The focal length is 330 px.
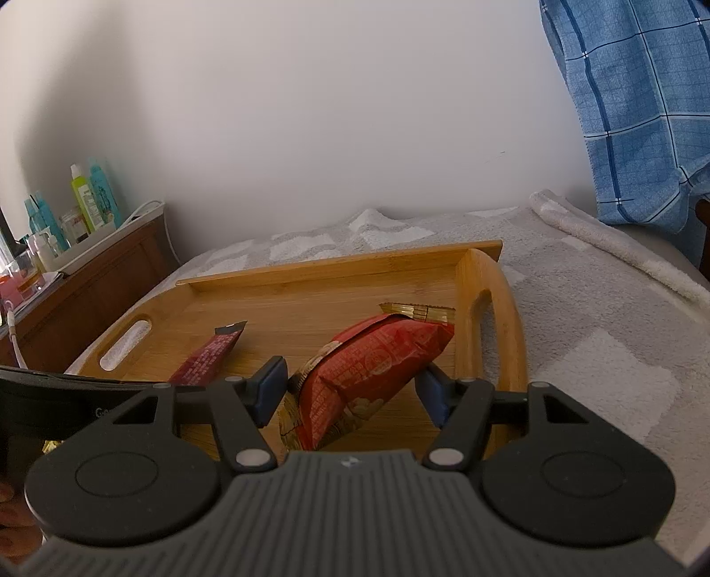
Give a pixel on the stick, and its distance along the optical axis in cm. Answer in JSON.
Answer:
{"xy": [209, 360], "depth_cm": 21.3}

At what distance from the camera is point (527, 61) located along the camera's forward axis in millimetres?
331

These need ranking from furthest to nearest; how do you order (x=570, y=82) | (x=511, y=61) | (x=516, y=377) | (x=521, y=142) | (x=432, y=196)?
(x=432, y=196)
(x=521, y=142)
(x=511, y=61)
(x=570, y=82)
(x=516, y=377)

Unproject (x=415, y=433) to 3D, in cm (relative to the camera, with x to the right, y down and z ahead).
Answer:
(3.1, 7.4, 14.9)

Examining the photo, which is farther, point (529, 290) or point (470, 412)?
point (529, 290)

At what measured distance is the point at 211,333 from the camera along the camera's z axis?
0.28 m

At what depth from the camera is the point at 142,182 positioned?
0.66 meters

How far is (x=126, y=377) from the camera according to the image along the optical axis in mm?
252

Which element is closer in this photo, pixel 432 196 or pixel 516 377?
pixel 516 377

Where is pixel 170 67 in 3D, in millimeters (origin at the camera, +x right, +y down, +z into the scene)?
(-362, -431, 484)

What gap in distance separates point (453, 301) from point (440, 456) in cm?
18.8

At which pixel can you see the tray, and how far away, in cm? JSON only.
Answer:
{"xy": [337, 266], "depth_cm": 30.4}

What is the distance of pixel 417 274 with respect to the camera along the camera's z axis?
0.28 metres

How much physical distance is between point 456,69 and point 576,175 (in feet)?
0.76

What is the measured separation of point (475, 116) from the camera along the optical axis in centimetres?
40.6

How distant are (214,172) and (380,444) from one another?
0.60 metres

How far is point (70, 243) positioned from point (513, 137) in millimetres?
951

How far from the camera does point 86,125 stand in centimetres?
60.9

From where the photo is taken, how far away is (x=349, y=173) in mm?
515
